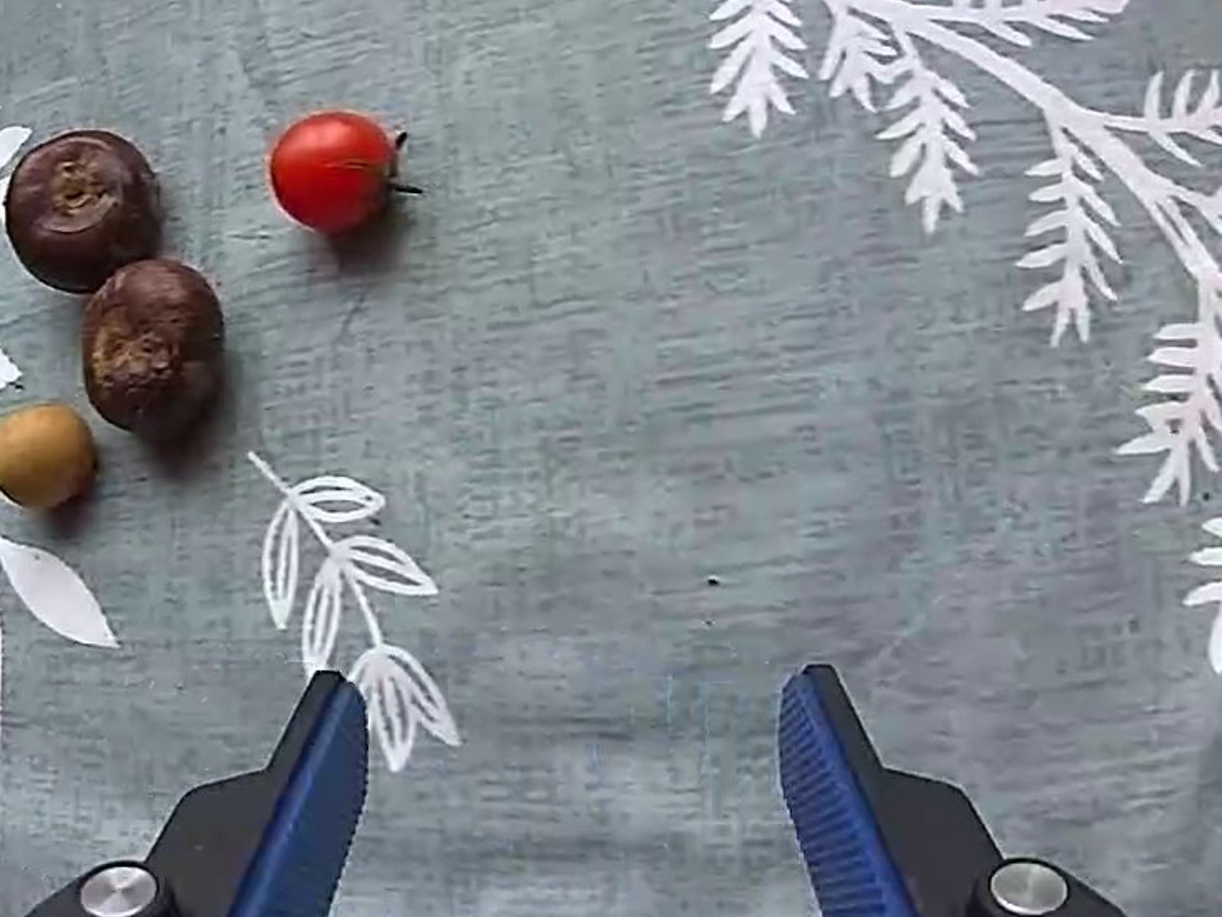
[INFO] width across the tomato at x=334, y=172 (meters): 0.03
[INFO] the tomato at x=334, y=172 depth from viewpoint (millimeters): 211
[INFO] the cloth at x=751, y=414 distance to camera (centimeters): 19
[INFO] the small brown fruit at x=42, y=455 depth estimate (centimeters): 22
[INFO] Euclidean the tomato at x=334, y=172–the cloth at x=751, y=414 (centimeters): 10
